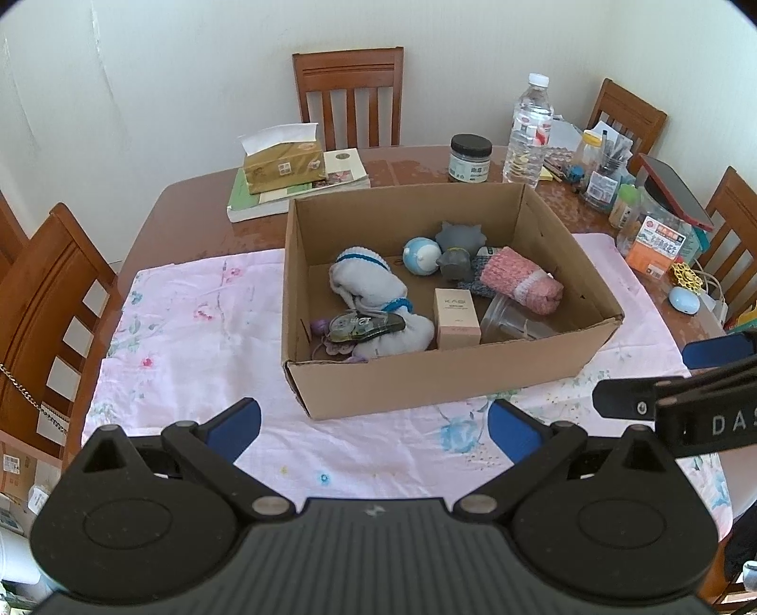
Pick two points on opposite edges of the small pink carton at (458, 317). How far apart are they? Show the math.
Real span ≈ 4.3 cm
Edge pixels: (434, 319), (476, 316)
Apparent span = √((476 − 434)² + (319 − 316)²) = 42 px
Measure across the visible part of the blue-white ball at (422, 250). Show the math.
Real span ≈ 4.5 cm
Edge pixels: (417, 275), (425, 237)
Apparent span = √((425 − 417)² + (275 − 237)²) = 39 px
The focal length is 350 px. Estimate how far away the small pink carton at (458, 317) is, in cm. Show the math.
Depth = focal length × real span / apparent span = 350 × 4.3 / 42 = 35.8 cm
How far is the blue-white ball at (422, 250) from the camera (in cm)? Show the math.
Depth = focal length × real span / apparent span = 350 × 4.5 / 39 = 40.4 cm
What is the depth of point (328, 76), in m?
1.011
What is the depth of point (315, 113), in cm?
112.1
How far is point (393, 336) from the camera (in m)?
0.335
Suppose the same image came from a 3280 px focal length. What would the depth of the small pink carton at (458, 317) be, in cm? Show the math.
Depth = focal length × real span / apparent span = 3280 × 4.3 / 42 = 335.8 cm
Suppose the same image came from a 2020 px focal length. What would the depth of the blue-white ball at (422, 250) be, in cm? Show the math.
Depth = focal length × real span / apparent span = 2020 × 4.5 / 39 = 233.1 cm
